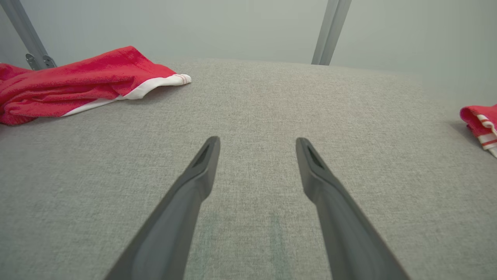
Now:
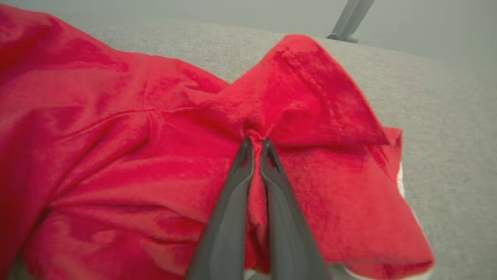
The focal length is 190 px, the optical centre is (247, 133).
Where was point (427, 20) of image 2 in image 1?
[382, 49]
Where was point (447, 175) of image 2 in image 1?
[324, 104]
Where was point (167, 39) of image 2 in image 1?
[184, 61]
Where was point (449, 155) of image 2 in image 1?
[331, 97]
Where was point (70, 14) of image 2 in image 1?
hidden
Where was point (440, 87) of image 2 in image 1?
[348, 74]
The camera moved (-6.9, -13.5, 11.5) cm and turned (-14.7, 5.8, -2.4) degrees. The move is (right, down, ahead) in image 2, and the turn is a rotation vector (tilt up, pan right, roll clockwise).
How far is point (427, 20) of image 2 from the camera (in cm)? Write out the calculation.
Match in image 1: (382, 49)
Lens distortion: too large to triangulate
Estimated depth ≈ 50.4 cm
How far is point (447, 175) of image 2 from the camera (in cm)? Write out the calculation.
Match in image 1: (324, 104)
Lens distortion: too large to triangulate
Estimated depth ≈ 13.7 cm
